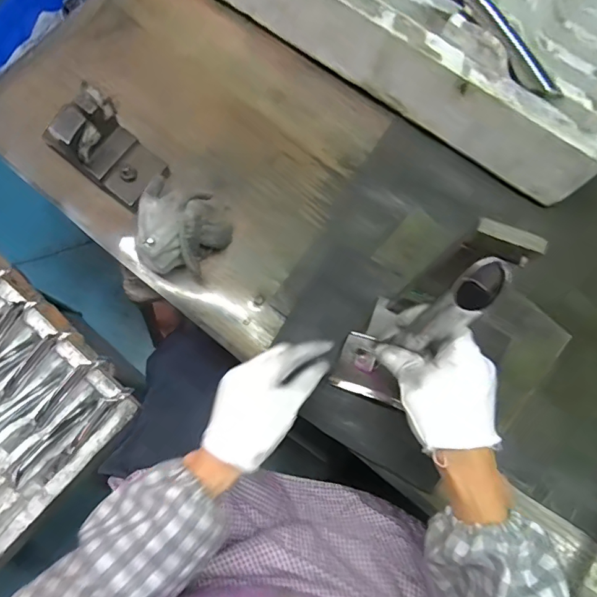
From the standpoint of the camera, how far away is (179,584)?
0.34 meters

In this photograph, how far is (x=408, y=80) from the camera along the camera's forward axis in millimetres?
512

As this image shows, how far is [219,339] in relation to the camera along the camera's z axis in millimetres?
493

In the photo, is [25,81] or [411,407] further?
[25,81]

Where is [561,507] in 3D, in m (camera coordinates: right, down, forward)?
(0.254, 0.206, 0.461)

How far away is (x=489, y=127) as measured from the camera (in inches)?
19.77

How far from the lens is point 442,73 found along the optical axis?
1.610 ft

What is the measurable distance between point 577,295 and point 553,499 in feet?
0.73

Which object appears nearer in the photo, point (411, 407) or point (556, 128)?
point (411, 407)

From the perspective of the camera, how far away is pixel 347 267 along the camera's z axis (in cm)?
51.9

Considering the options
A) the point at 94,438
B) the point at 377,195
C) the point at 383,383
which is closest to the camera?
the point at 383,383

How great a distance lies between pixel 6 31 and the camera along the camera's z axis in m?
1.05

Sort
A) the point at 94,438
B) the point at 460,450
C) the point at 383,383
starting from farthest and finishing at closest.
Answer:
the point at 94,438
the point at 383,383
the point at 460,450

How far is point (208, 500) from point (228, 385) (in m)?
0.10

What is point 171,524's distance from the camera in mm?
329

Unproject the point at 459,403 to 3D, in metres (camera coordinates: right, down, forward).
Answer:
(0.120, 0.081, 0.356)

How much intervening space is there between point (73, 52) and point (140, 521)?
531 mm

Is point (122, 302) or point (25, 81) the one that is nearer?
point (25, 81)

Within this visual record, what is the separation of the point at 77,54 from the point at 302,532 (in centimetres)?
61.7

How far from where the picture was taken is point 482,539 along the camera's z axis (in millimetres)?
318

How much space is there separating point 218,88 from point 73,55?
17.6 centimetres

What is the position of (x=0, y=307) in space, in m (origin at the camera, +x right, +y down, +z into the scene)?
(-0.485, 0.014, 0.708)

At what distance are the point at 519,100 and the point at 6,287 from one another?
72.0cm
